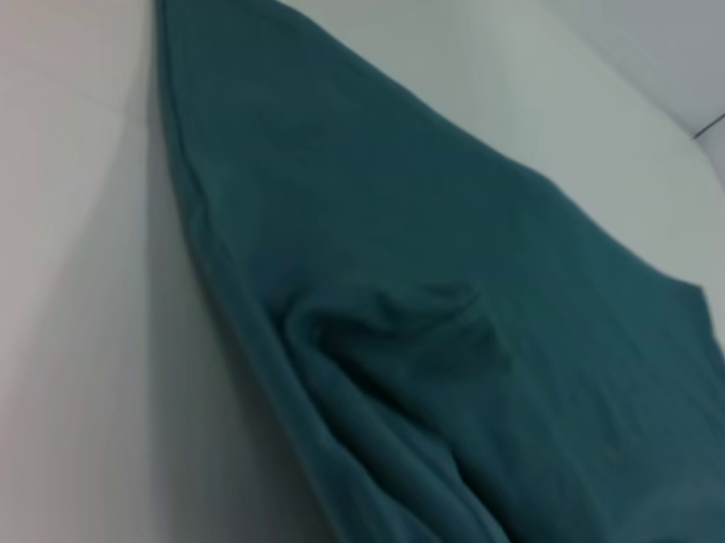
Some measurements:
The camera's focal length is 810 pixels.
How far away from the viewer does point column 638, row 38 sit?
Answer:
The depth is 100.0 cm.
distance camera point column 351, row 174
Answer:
41.7 cm from the camera.
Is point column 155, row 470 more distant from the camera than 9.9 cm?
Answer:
Yes
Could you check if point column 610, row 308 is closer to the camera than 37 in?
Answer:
Yes
